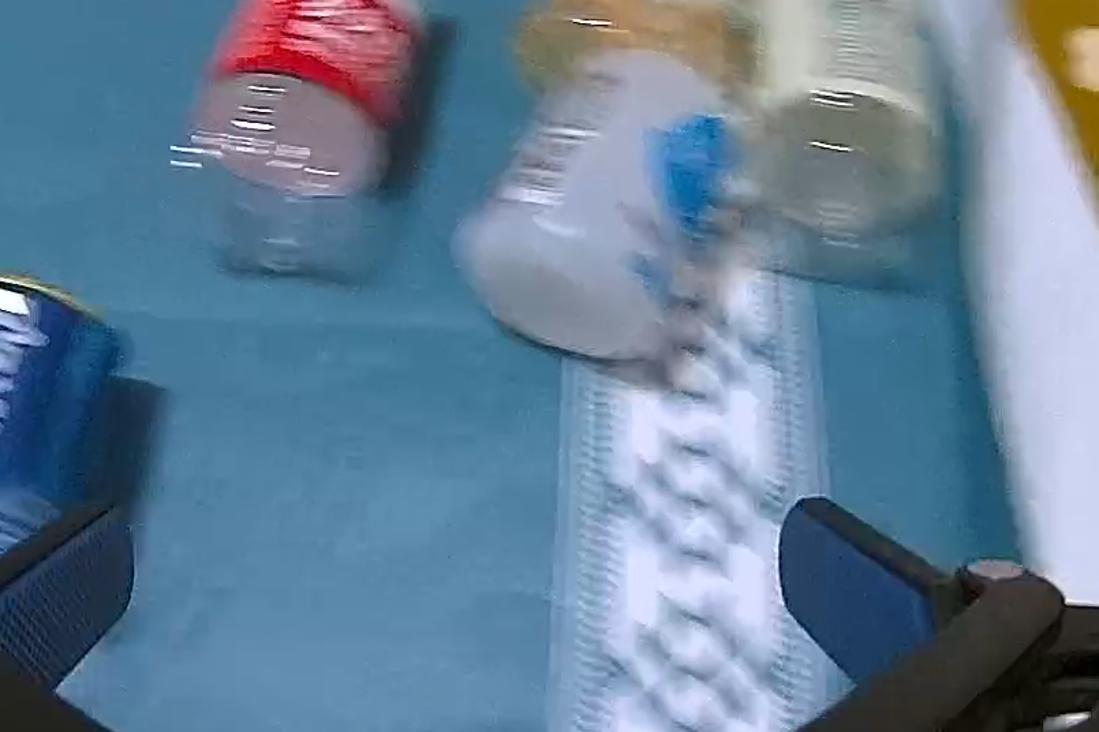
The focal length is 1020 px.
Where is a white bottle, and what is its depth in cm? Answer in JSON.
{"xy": [595, 215], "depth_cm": 26.1}
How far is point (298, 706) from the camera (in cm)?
25.5
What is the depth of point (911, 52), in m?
0.281
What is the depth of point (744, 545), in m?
0.265
